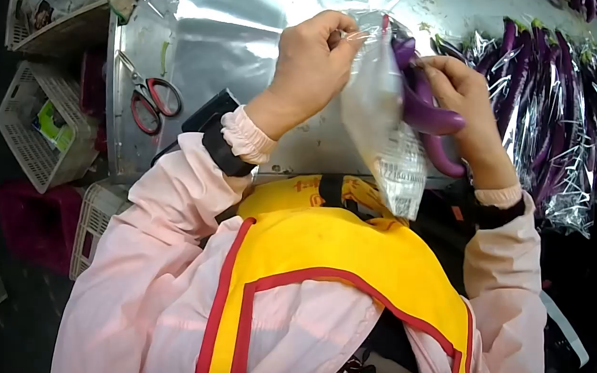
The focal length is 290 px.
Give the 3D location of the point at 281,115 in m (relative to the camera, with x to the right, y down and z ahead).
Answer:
(-0.015, -0.065, 0.264)

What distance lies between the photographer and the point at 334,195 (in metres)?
0.388

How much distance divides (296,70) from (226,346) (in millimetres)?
229

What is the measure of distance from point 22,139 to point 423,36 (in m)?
2.058

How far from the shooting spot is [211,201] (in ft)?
0.916

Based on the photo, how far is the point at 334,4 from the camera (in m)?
0.467

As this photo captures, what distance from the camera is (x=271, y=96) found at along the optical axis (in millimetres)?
268

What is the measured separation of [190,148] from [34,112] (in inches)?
73.65

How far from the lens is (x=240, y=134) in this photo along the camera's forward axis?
266 mm

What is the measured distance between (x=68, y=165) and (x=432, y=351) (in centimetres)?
160.2

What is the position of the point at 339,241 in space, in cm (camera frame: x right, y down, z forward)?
(3.3, 4.3, 23.0)

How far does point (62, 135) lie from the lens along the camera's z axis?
1.369 m

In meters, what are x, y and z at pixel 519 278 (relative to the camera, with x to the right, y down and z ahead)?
(0.261, 0.101, 0.257)

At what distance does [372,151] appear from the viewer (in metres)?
0.274

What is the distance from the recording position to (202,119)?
306mm

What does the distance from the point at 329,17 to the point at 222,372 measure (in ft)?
0.989

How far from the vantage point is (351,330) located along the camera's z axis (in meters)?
0.163

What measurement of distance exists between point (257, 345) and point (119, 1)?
0.631m
